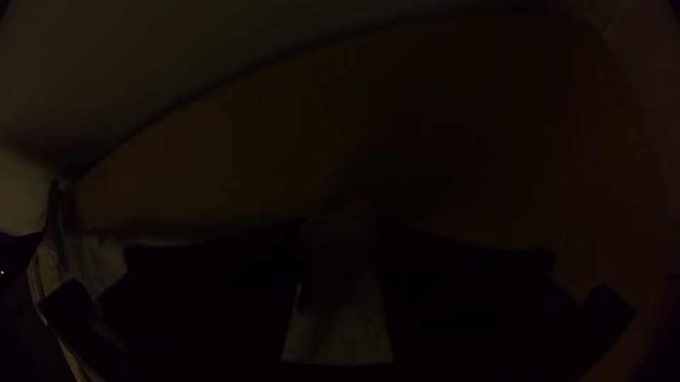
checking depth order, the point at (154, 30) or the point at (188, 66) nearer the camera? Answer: the point at (154, 30)
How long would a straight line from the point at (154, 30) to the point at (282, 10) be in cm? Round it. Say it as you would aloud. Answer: nine centimetres
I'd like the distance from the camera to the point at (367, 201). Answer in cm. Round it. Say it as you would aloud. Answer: eleven centimetres
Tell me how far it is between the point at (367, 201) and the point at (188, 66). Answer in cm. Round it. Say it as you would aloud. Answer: seventeen centimetres
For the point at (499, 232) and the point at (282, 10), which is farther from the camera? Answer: the point at (282, 10)
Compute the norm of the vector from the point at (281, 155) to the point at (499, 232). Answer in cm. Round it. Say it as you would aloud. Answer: twelve centimetres
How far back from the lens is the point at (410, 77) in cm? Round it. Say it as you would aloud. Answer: thirteen centimetres
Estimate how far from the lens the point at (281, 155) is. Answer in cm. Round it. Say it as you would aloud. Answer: thirteen centimetres
